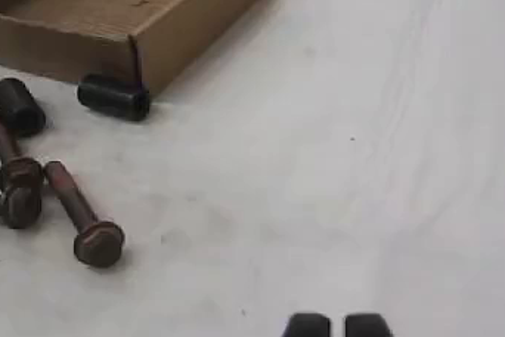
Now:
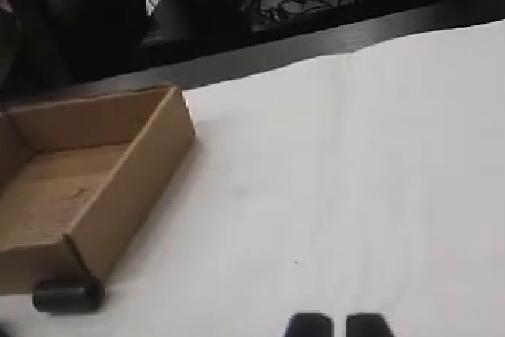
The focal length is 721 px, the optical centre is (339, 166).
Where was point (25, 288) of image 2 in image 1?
[72, 77]
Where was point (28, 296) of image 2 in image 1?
[73, 85]
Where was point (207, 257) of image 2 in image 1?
[261, 105]
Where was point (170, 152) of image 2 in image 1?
out of view
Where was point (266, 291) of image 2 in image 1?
[316, 156]
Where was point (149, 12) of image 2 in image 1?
out of view
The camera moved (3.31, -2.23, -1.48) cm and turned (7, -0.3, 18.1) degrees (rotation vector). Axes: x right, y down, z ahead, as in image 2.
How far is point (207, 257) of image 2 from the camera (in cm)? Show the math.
In image 1: (261, 105)
Lens distortion: small
With the camera's turn undone = (261, 105) rotated by (-7, 0.3, -18.1) degrees = (264, 218)
Shift in x = 264 - 207 = 57 px
Pixels from centre = 264 - 339 = -75 px
Depth = (focal length * move right - pixels from centre * move ahead) / shift = (721 * 3.31 - (-75) * (-1.48)) / 57 = (2386.51 - 111) / 57 = 2275.51 / 57 = 39.9 cm
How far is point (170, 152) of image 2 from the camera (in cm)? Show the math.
In image 1: out of view, so can't triangulate
Depth by eye ~ 48.3 cm
